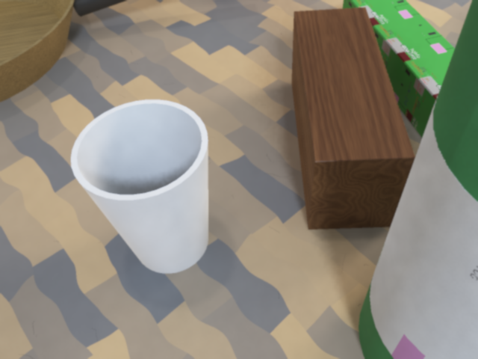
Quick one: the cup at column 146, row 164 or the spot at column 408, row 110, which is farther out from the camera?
the spot at column 408, row 110
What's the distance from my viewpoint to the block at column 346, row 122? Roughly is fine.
259 mm
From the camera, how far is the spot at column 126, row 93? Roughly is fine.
394 mm
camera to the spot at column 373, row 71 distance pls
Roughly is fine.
287 mm
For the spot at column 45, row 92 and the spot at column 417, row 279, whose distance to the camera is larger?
the spot at column 45, row 92
